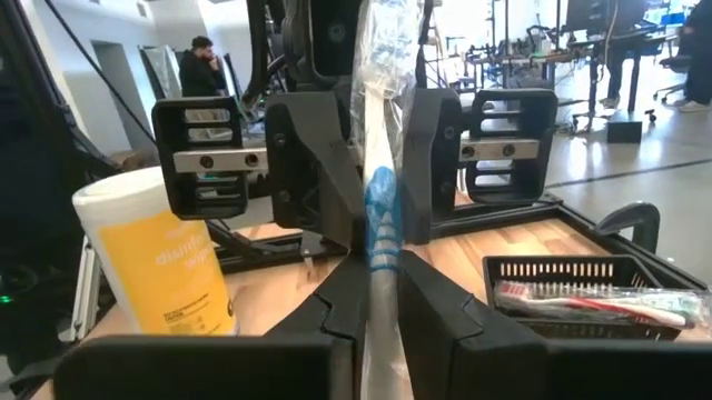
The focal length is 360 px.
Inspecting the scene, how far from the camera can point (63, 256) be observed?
1.928ft

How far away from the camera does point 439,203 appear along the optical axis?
0.538 ft

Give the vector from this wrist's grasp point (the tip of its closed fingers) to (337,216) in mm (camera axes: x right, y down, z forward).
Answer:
(-15, -14, 5)

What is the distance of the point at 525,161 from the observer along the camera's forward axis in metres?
0.18

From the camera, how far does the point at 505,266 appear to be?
41.8 cm

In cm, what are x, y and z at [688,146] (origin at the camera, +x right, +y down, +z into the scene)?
(289.1, -47.7, 308.8)

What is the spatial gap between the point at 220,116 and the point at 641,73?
17.745ft

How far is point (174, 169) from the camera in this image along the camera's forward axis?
16.2 cm

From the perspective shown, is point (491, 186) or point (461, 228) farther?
point (461, 228)

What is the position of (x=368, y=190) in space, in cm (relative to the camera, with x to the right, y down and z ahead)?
(0.5, -0.3, 10.5)

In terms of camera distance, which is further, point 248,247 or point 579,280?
point 248,247

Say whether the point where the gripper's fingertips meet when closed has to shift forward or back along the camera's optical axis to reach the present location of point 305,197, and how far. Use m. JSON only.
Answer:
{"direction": "forward", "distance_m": 0.049}

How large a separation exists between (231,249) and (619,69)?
15.171ft

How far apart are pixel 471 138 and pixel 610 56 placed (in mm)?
4627

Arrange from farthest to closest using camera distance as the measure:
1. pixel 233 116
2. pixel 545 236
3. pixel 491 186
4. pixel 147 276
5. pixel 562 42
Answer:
pixel 562 42 → pixel 545 236 → pixel 147 276 → pixel 491 186 → pixel 233 116

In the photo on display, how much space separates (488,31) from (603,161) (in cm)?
228.3

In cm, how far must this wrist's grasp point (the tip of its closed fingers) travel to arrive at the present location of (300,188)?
6.3

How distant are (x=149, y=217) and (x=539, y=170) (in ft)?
1.05

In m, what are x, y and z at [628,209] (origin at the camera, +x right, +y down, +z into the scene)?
(0.377, 0.011, 0.491)

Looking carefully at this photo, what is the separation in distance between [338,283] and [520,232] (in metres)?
0.56

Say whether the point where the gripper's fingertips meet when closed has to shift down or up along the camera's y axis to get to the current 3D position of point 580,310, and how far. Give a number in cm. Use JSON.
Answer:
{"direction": "down", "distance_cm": 8.3}

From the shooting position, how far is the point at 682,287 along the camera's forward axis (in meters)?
0.38

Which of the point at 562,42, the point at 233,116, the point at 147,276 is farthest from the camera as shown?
the point at 562,42

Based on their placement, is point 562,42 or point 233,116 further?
point 562,42

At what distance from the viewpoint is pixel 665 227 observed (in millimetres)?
2007

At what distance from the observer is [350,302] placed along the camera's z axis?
7.1 cm

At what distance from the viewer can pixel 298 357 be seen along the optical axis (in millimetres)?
34
